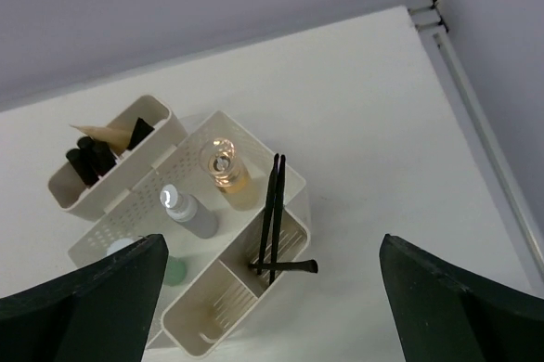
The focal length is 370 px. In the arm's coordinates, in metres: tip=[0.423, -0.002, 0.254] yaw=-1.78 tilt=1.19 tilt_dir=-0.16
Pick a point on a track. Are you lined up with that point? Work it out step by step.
Track: pixel (483, 128)
Going straight down, the gripper lands at: (289, 272)
Gap right in the picture ~ 0.228 m
Gap up in the picture ~ 0.192 m
Picture right, in the arm's axes = (cos(yaw), sin(yaw)) = (cos(-1.78), sin(-1.78)) = (-0.208, -0.978)
Picture up, in the arm's axes = (-sin(yaw), cos(yaw)) = (0.978, -0.208)
Move = gap right * picture right + gap up * picture up = 0.228 * (-0.208, -0.978) + 0.192 * (0.978, -0.208) = (0.140, -0.263) m
New position = tip + move = (0.423, -0.002) + (0.140, -0.263) = (0.563, -0.265) m
Distance to move = sqrt(0.140**2 + (-0.263)**2) = 0.298 m
Lined up (within 0.02 m)? 0.298 >= 0.02, so no
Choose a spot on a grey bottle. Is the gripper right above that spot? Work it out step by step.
Grey bottle: pixel (186, 210)
Going straight down, the gripper lands at: (289, 272)
Gap right in the picture ~ -0.101 m
Gap up in the picture ~ 0.065 m
Picture right, in the arm's axes = (cos(yaw), sin(yaw)) = (cos(-1.78), sin(-1.78)) = (-0.208, -0.978)
Picture up, in the arm's axes = (-sin(yaw), cos(yaw)) = (0.978, -0.208)
Move = gap right * picture right + gap up * picture up = -0.101 * (-0.208, -0.978) + 0.065 * (0.978, -0.208) = (0.085, 0.085) m
New position = tip + move = (0.423, -0.002) + (0.085, 0.085) = (0.508, 0.083) m
Distance to move = sqrt(0.085**2 + 0.085**2) = 0.120 m
Lined up (within 0.02 m)? 0.120 >= 0.02, so no
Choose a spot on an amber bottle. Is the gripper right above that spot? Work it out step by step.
Amber bottle: pixel (223, 164)
Going straight down, the gripper lands at: (289, 272)
Gap right in the picture ~ -0.063 m
Gap up in the picture ~ 0.103 m
Picture right, in the arm's axes = (cos(yaw), sin(yaw)) = (cos(-1.78), sin(-1.78)) = (-0.208, -0.978)
Picture up, in the arm's axes = (-sin(yaw), cos(yaw)) = (0.978, -0.208)
Move = gap right * picture right + gap up * picture up = -0.063 * (-0.208, -0.978) + 0.103 * (0.978, -0.208) = (0.114, 0.040) m
New position = tip + move = (0.423, -0.002) + (0.114, 0.040) = (0.537, 0.038) m
Distance to move = sqrt(0.114**2 + 0.040**2) = 0.121 m
Lined up (within 0.02 m)? 0.121 >= 0.02, so no
